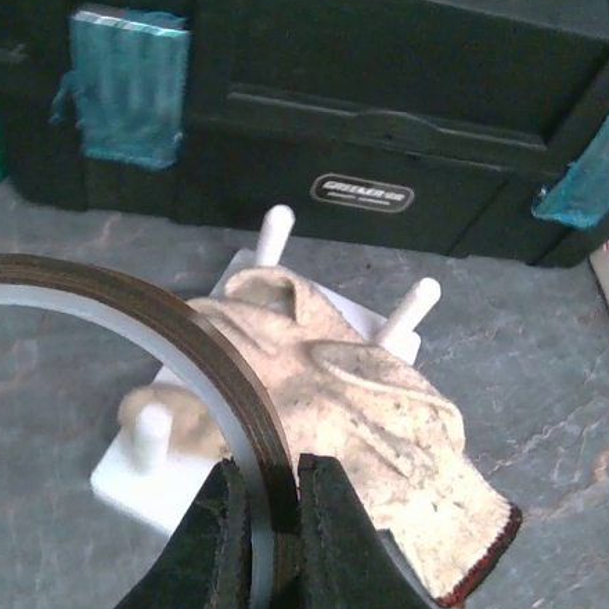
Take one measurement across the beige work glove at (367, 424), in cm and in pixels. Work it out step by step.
True size ≈ 19.7 cm
Edge pixels: (228, 282), (497, 557)
Apparent size = √((497 - 228)² + (557 - 282)²) = 385 px
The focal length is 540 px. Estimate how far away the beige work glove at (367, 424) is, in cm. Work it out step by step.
Distance from the camera = focal length · true size / apparent size = 540 · 19.7 / 385 = 27.6 cm
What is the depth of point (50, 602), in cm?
22.5
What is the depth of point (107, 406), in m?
0.275
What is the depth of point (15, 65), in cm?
24.0
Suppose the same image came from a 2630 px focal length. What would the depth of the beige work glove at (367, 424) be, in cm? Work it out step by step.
Distance from the camera = focal length · true size / apparent size = 2630 · 19.7 / 385 = 134.6 cm
